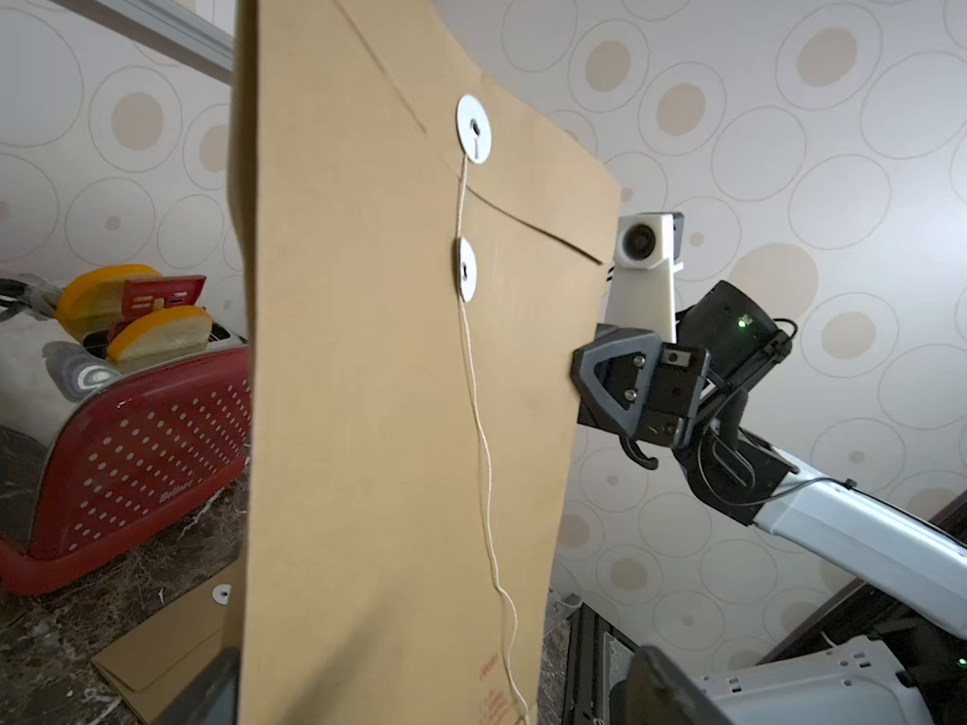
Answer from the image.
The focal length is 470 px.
Q1. Could you estimate how far the red toaster at pixel (x=100, y=433) is from the fingertips of the gripper? Round it. Tell me briefly.
A1. 38 centimetres away.

